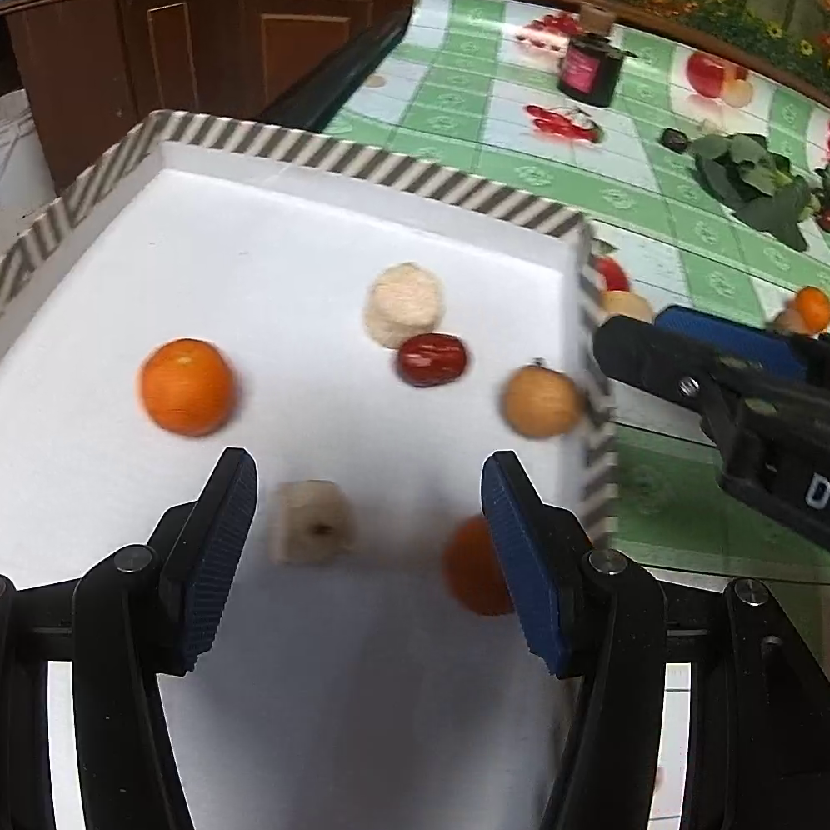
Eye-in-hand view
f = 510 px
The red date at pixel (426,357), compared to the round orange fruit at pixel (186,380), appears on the right side in the image.
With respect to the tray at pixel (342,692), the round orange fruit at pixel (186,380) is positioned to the left in the frame.
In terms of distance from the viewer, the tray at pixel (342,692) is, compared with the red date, closer.
